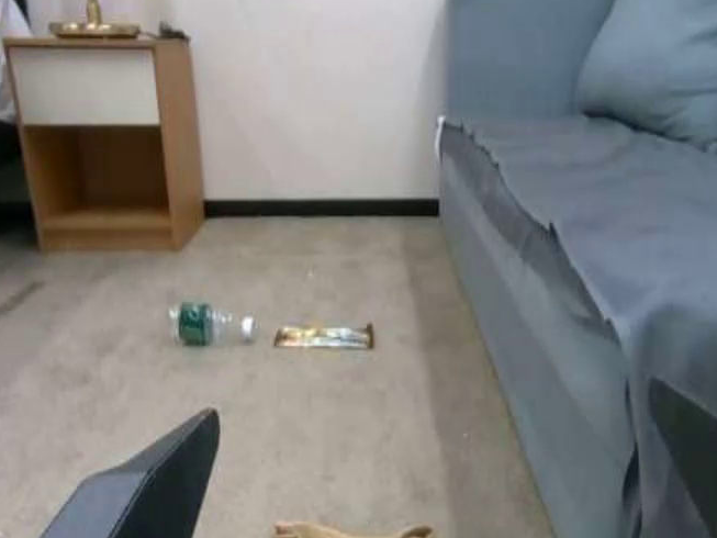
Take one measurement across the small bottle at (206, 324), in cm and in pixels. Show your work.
Physical size ≈ 16.4 cm
Endpoints: (171, 324), (255, 324)
Size in the image = 255 - 171 = 84 px
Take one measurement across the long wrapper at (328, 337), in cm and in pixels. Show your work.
Physical size ≈ 20.6 cm
Endpoints: (274, 340), (373, 336)
Size in the image = sqrt((373 - 274)^2 + (340 - 336)^2) = 99 px
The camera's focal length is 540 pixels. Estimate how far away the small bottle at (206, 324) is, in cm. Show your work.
Depth = focal length * physical size / size in the image = 540 * 16.4 / 84 = 105.4 cm
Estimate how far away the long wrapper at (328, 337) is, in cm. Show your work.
Depth = focal length * physical size / size in the image = 540 * 20.6 / 99 = 112.4 cm
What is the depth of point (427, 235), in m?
1.735
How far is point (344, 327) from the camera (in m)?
1.183
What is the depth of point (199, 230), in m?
1.745
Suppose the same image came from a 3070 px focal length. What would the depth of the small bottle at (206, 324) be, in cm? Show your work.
Depth = focal length * physical size / size in the image = 3070 * 16.4 / 84 = 599.4 cm
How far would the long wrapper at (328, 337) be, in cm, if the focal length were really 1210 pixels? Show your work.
Depth = focal length * physical size / size in the image = 1210 * 20.6 / 99 = 251.8 cm
